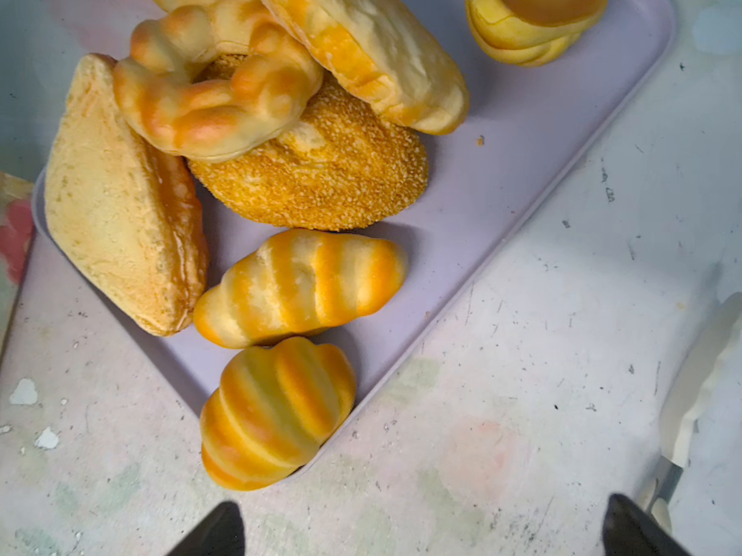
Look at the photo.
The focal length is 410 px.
In the photo, does the tray at (542, 110) lie right or left of the ridged croissant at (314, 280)?
=> right
Which vertical direction in the frame gets the tray at (542, 110) over to the ridged croissant?
=> down
